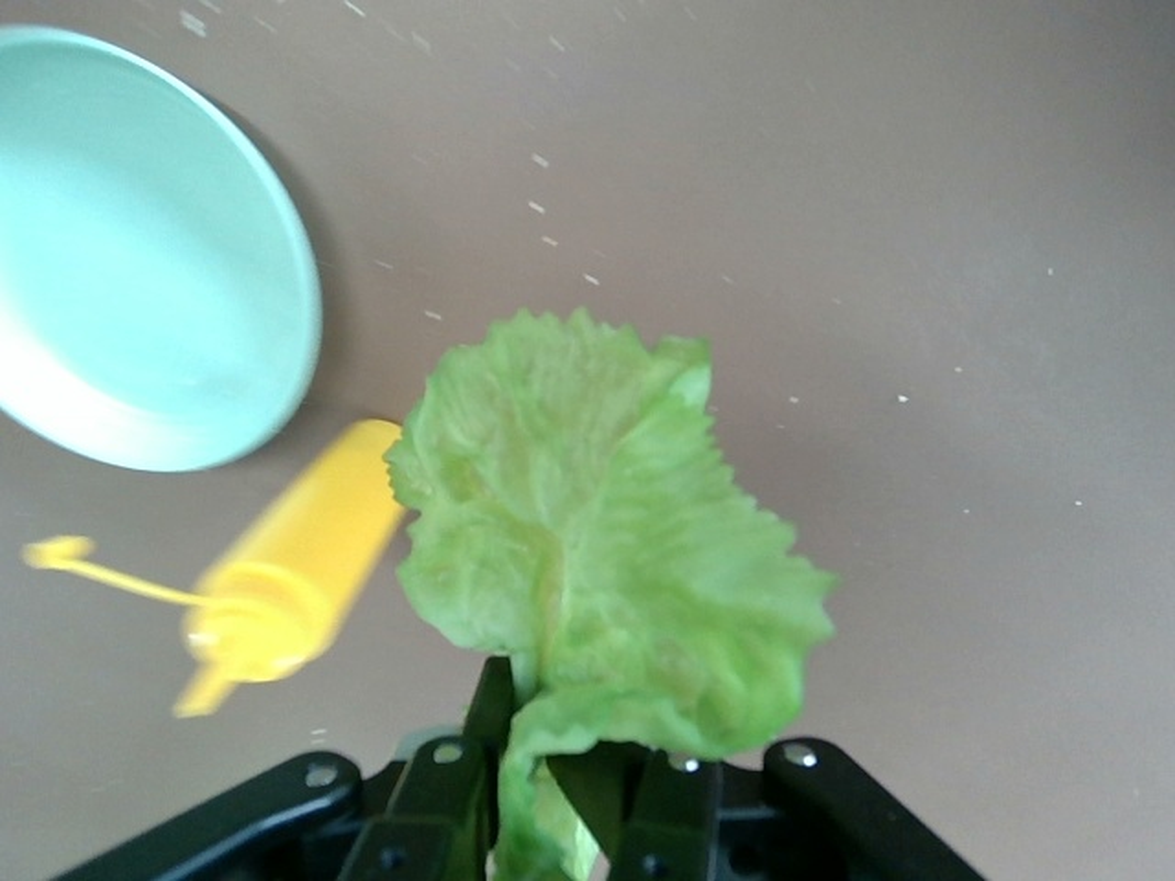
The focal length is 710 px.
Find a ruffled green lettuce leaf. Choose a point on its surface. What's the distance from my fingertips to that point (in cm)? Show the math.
Where the fingertips would meet: at (545, 702), depth: about 16.4 cm
Ruffled green lettuce leaf: at (597, 551), depth: about 13.5 cm
Forward = object depth - fingertip depth = 13.5 - 16.4 = -2.9 cm
Right of the fingertips: about 1.2 cm
Down from the fingertips: about -3.9 cm
Distance = sqrt(forward^2 + right^2 + down^2) = sqrt((-2.9)^2 + 1.2^2 + (-3.9)^2) = 5.0 cm
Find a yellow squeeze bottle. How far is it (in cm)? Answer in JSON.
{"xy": [303, 569], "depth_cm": 27.8}
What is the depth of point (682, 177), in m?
0.311
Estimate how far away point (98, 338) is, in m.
0.360
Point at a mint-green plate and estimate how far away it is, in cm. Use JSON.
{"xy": [138, 257], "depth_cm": 34.0}
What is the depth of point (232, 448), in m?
0.357
